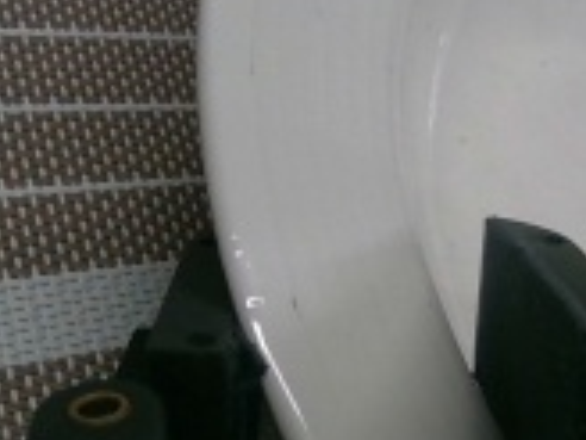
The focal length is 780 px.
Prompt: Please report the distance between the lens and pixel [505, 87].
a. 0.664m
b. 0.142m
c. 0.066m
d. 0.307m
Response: b.

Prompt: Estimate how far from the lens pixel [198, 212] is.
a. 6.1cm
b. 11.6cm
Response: b.

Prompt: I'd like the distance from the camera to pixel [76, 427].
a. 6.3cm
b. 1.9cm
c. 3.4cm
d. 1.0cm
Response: a.

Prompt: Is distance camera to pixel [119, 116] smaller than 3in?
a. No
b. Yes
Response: a.

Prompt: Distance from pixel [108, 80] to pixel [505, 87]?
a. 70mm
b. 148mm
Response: a.

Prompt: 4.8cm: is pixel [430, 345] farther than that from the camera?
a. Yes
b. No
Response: a.

